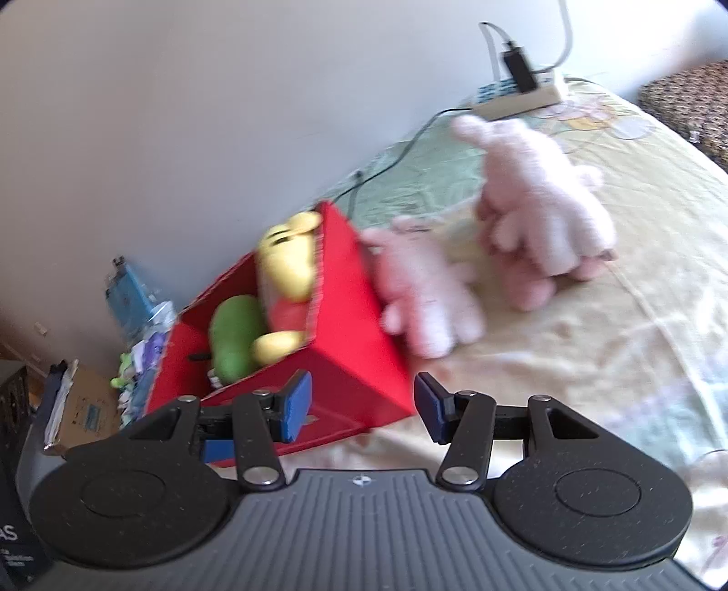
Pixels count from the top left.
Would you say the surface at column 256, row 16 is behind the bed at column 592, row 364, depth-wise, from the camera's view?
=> Yes
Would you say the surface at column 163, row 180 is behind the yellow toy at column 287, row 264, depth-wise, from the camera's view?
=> Yes
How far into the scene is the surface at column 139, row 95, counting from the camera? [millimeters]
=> 536 mm
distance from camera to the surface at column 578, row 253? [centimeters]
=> 21.4 cm
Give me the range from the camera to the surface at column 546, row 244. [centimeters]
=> 22.3 cm
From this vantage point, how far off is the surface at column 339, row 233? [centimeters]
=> 32.5 cm
